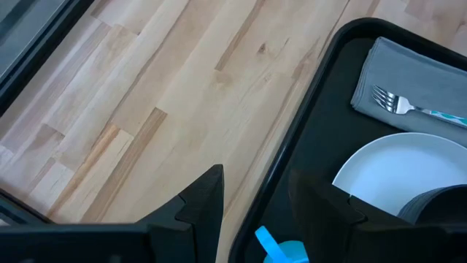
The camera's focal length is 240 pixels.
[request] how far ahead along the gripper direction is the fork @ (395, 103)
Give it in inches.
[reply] 10.0 inches
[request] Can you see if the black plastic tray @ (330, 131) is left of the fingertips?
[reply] no
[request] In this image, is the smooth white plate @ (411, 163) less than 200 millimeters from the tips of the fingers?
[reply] no
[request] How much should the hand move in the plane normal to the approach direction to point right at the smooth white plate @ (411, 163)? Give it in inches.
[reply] right: 9.6 inches / down: 3.9 inches
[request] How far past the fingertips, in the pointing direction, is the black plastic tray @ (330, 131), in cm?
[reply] 23.6 centimeters
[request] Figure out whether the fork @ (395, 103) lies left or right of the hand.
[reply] right
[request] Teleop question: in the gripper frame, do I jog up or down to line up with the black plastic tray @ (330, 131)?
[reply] down
